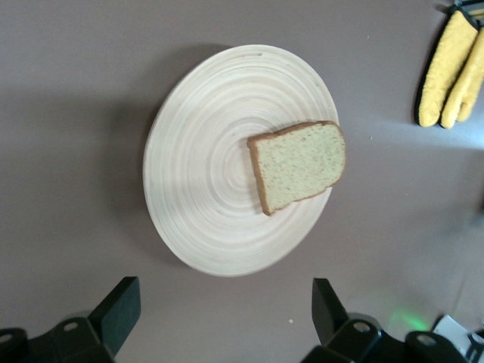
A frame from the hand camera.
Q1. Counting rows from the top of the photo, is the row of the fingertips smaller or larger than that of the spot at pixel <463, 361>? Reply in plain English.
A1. The row number is smaller for the fingertips.

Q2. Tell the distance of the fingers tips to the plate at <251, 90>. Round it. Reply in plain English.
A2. Distance from the fingertips to the plate: 27 cm.

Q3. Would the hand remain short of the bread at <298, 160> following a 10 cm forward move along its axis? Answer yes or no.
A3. Yes.

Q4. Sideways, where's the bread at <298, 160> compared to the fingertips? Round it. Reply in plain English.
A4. In the left-right direction, the bread at <298, 160> is displaced from the claw by 9 cm right.

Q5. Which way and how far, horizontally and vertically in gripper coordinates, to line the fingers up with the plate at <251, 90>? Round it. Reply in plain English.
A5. The sideways and vertical offset from the gripper's axis to the plate at <251, 90> is 2 cm right and 16 cm up.

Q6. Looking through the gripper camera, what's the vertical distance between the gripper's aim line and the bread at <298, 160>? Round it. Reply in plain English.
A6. The gripper's vertical error to the bread at <298, 160>, expressed in its own frame, is 7 cm up.

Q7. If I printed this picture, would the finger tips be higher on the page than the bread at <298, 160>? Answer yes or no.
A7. No.

